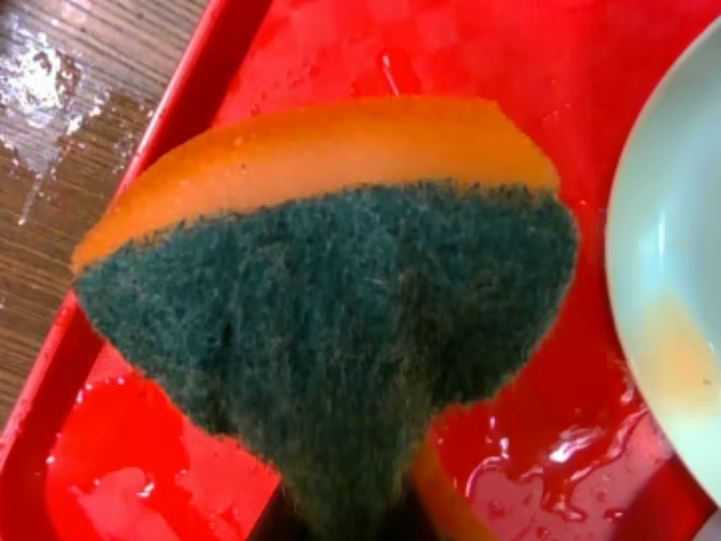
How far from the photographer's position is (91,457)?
20.4 centimetres

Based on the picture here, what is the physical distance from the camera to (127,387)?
203 millimetres

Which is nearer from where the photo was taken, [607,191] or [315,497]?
[315,497]

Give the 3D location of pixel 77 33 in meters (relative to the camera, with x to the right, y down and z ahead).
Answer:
(-0.084, -0.071, 0.191)

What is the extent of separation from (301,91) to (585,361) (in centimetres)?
13.2

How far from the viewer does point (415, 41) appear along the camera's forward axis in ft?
0.668

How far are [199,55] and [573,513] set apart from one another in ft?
0.651

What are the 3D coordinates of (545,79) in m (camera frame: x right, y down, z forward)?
(0.060, -0.062, 0.211)

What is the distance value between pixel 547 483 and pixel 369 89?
5.85 inches

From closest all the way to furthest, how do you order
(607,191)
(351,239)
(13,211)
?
(351,239) → (13,211) → (607,191)

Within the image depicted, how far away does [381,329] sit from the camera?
0.233 feet

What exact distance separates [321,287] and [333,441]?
0.69 inches

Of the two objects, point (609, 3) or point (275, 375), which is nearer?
point (275, 375)

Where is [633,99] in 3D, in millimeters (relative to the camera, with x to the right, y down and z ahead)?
(91, -57, 216)

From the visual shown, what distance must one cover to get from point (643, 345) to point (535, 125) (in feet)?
0.253

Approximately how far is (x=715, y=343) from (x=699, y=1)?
115mm

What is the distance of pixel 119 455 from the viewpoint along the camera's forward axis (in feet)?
0.673

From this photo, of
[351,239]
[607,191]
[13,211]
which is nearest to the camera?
[351,239]

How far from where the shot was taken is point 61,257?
0.197 m

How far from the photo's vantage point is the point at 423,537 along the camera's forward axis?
0.226ft

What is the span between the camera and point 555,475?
0.230 metres

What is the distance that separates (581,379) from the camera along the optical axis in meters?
0.226

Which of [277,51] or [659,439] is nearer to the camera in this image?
[277,51]
